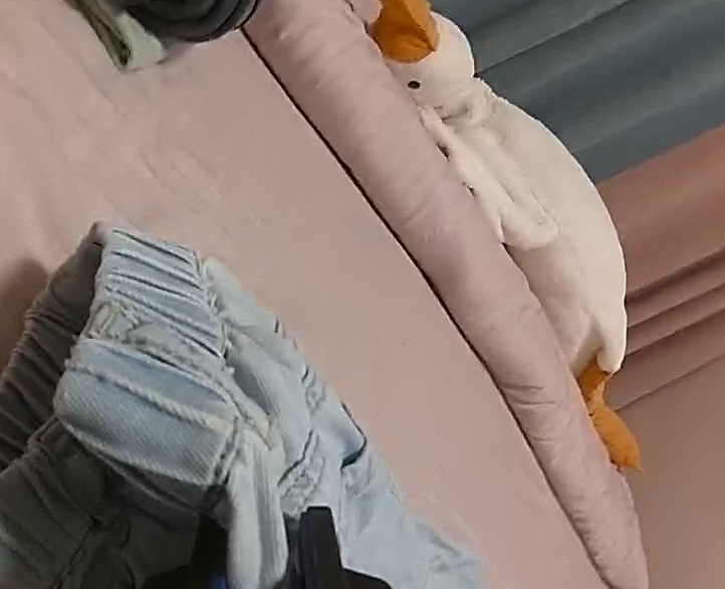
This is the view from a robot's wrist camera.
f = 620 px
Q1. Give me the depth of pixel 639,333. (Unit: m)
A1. 1.625 m

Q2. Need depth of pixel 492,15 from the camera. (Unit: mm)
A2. 1267 mm

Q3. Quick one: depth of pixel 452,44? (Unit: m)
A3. 0.764 m

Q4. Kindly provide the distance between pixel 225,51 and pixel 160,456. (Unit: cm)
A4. 40.8 cm

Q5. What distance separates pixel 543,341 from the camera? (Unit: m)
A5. 0.725 m

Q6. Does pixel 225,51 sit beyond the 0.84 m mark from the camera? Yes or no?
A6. No

